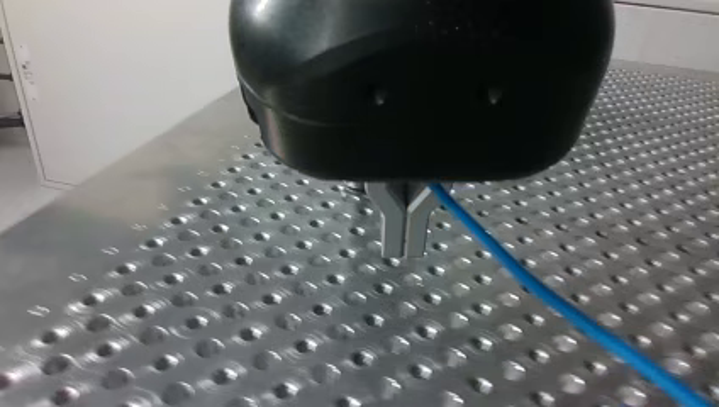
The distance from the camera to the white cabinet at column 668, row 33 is 103 cm.
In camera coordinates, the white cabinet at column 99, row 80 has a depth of 135 cm.
